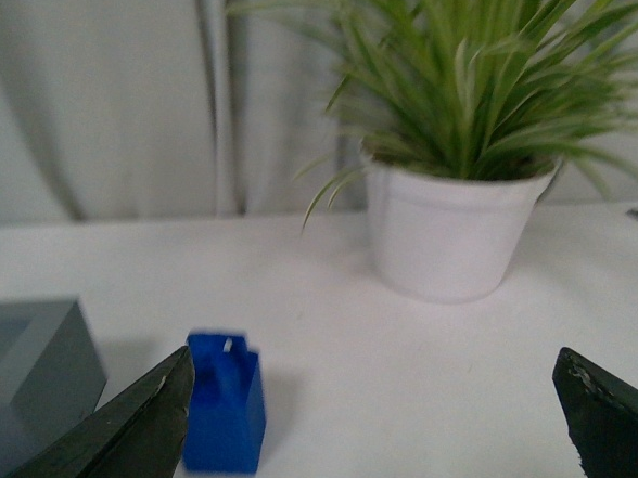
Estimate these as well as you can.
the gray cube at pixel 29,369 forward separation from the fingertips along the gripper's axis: 9.7cm
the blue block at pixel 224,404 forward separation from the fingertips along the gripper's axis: 8.8cm
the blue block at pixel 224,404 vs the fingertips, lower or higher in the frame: Lower
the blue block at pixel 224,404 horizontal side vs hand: Left
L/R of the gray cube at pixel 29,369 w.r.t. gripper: Left
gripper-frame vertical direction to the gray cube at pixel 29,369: Down
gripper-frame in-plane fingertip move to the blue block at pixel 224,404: 6.6cm to the left, then 11.7cm down
